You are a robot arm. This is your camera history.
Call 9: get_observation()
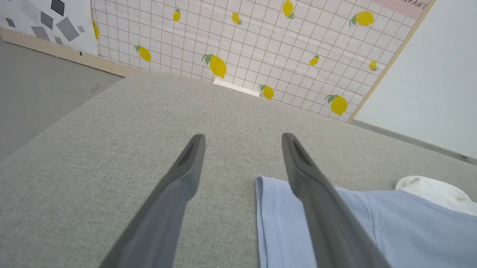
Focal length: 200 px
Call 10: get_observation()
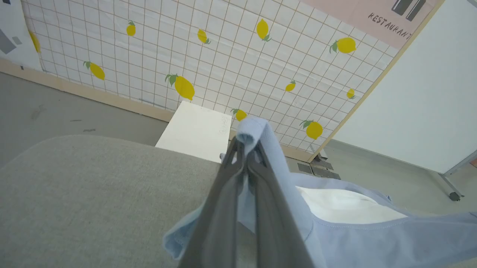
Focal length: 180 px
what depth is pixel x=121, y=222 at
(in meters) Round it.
About 0.19 metres.
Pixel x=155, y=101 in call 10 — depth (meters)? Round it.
About 0.72 metres.
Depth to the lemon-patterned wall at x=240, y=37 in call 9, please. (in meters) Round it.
About 0.74 metres.
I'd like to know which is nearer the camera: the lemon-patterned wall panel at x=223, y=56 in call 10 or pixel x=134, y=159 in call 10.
Pixel x=134, y=159 in call 10.
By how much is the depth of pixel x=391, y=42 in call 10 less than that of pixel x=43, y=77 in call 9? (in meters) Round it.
0.22 metres.
